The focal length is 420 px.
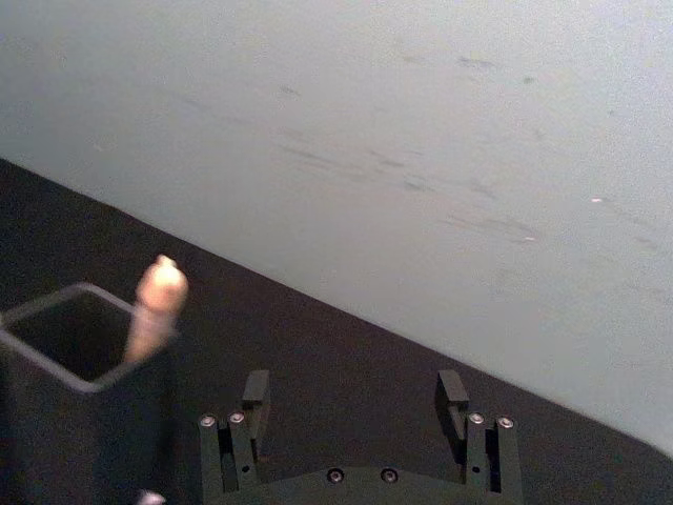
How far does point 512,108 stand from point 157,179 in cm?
42.9

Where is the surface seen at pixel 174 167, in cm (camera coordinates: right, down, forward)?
(-20.3, -10.8, 52.4)

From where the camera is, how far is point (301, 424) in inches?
13.36

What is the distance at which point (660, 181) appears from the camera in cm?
33.5

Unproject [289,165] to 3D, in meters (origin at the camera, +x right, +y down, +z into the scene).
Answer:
(-0.049, -0.097, 0.460)

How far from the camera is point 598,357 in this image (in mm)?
400

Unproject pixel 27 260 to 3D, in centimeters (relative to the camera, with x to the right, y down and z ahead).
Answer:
(-32.2, 0.8, 43.1)

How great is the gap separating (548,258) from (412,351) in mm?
165

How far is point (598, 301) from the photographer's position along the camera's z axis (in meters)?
0.38

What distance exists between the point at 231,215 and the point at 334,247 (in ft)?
0.46

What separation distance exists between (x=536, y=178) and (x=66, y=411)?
0.38 meters

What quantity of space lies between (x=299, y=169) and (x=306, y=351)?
0.20 meters

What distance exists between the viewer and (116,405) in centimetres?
18.7

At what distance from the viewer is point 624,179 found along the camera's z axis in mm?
344

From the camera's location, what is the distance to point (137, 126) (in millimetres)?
525

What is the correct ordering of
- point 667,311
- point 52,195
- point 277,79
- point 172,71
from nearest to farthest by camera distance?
1. point 667,311
2. point 277,79
3. point 172,71
4. point 52,195

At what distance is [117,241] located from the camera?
0.50 m

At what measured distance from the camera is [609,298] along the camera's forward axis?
0.38 metres

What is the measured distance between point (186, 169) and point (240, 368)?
0.27 m

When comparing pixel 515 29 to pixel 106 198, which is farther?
pixel 106 198

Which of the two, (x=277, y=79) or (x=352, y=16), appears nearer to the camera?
(x=352, y=16)

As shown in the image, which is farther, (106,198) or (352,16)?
(106,198)

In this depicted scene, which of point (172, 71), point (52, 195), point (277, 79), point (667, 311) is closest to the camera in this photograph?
point (667, 311)
